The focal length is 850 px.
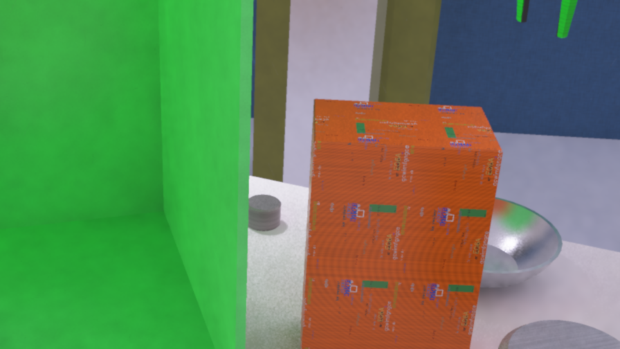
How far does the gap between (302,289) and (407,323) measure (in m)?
0.13

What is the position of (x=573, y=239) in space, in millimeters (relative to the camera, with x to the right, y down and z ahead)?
(734, 180, 2350)

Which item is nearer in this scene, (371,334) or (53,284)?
(371,334)

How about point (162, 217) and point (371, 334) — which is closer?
point (371, 334)

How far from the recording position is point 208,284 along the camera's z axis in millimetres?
551

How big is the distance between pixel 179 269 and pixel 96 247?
73 mm

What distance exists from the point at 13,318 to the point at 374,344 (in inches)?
9.61

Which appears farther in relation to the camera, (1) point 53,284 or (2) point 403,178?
(1) point 53,284

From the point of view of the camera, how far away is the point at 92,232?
67.5cm

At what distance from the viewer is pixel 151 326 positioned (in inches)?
22.40

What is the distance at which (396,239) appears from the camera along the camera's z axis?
1.602 ft

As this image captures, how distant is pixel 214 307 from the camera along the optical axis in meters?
0.54

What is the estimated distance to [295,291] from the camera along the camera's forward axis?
2.052ft

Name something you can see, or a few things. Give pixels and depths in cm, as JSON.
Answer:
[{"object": "cylinder", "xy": [264, 212], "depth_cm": 69.3}, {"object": "box", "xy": [396, 224], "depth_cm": 48.4}]

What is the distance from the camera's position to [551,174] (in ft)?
8.92

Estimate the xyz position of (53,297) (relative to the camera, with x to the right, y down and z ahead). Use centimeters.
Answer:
(-18.0, 8.6, 59.3)

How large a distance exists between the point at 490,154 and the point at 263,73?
193.4cm

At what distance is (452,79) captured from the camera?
115.16 inches
